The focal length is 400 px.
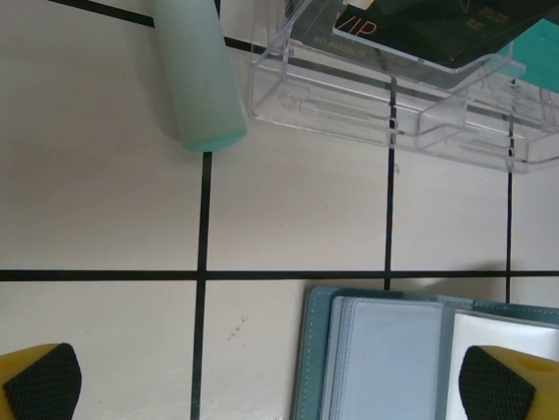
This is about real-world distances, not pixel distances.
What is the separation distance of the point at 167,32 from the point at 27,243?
89 mm

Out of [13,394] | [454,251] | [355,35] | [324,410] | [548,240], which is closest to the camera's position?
[13,394]

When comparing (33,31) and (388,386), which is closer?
(33,31)

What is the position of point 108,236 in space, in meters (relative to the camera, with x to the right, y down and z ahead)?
(-0.064, 0.010, 0.146)

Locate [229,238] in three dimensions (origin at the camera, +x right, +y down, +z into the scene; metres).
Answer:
(-0.021, 0.012, 0.168)

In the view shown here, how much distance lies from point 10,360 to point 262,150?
12.3 centimetres

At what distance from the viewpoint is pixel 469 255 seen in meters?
0.237

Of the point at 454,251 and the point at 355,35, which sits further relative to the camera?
the point at 454,251

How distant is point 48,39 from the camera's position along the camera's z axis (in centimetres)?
13.9

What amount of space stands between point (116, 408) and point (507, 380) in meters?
0.132

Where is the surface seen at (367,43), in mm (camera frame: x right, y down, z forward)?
(35, -67, 162)

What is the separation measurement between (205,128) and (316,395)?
128 millimetres

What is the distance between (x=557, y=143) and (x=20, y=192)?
32.3 cm

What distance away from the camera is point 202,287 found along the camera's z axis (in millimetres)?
162

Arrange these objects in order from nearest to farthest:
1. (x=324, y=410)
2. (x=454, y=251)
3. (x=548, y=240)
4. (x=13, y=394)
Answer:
(x=13, y=394)
(x=324, y=410)
(x=454, y=251)
(x=548, y=240)

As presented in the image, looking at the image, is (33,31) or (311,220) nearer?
(33,31)

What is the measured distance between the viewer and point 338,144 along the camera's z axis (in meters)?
0.196

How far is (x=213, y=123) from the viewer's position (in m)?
0.142

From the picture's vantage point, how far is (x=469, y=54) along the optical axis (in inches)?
6.84

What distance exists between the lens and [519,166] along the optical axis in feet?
0.858

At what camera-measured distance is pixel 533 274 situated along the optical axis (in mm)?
266

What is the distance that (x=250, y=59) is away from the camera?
0.577ft

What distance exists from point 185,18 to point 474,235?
19.8 cm
